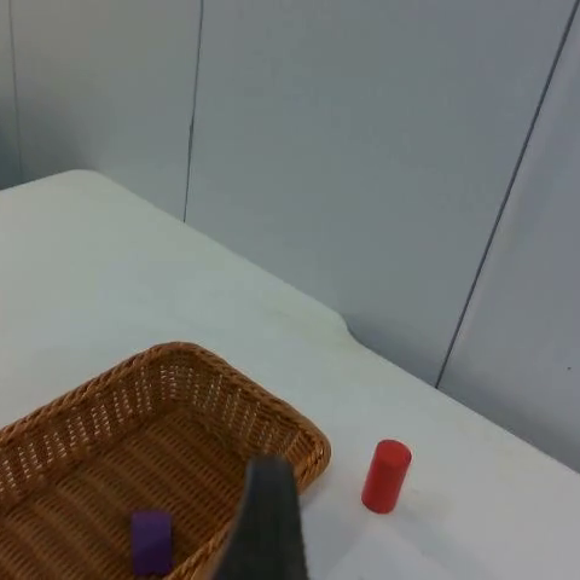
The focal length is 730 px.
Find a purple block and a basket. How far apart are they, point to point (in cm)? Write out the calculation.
Purple block: at (151, 539), depth: about 55.3 cm
Basket: at (38, 448), depth: about 60.8 cm
Gap in the image plane: about 11.3 cm
Depth gap = 60.8 - 55.3 = 5.5 cm
Distance = sqrt(gap in the image plane^2 + depth gap^2) = sqrt(11.3^2 + 5.5^2) = 12.6 cm
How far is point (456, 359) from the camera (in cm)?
80.5
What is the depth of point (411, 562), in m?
0.600
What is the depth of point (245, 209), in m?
0.951
